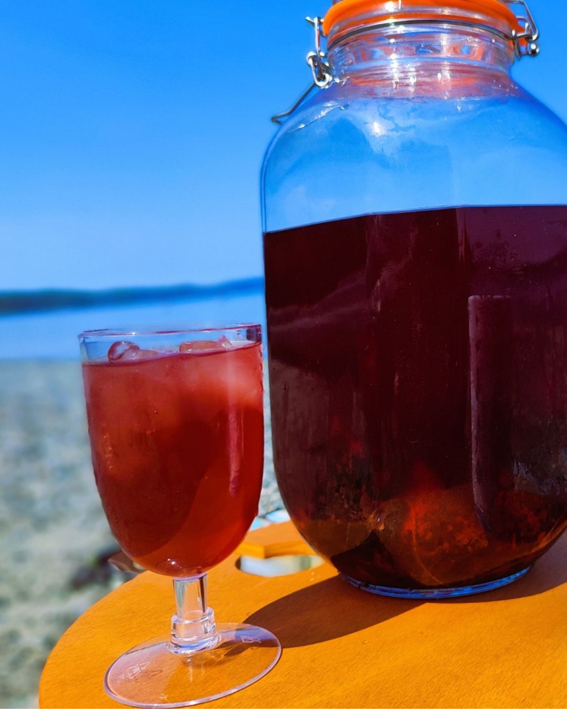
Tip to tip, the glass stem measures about 3.4 cm.
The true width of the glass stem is 1.9 cm.
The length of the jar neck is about 8.7 cm.
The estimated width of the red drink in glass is 7.3 cm.
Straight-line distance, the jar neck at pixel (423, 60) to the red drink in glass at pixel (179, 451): 21.9 cm.
